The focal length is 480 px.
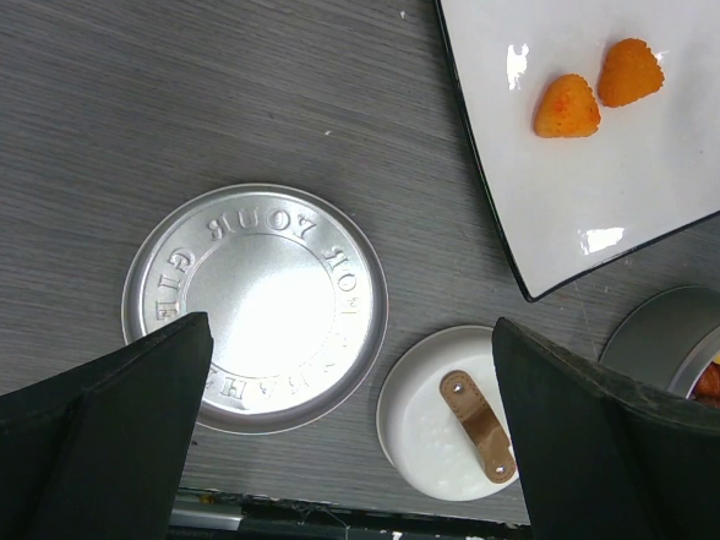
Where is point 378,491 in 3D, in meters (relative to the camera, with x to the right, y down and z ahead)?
(0.012, 0.141, 0.304)

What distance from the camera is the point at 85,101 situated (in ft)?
0.744

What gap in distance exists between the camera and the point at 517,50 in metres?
0.253

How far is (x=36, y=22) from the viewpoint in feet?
0.711

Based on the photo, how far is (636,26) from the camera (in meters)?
0.268

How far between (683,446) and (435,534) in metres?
0.300

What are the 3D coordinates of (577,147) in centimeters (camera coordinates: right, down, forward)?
(12.5, -7.0, 27.4)

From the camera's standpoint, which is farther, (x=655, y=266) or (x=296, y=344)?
(x=655, y=266)

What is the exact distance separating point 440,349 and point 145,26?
22.5cm

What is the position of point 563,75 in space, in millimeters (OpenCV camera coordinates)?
(110, -105, 258)

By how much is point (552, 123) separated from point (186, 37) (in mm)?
192

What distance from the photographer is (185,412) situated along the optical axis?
0.125 metres

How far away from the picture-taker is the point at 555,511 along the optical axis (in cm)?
10.2

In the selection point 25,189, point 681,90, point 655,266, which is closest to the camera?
point 25,189

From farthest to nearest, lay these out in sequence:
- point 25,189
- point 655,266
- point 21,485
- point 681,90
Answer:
point 655,266
point 681,90
point 25,189
point 21,485

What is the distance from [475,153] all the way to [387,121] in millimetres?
50

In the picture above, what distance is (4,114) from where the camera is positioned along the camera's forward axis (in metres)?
0.221

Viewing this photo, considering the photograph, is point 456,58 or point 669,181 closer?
point 456,58

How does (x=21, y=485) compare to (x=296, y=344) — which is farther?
(x=296, y=344)

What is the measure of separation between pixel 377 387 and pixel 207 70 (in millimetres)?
198

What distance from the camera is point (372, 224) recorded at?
0.883 feet

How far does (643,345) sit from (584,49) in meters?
0.179

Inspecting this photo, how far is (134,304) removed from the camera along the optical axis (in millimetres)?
248
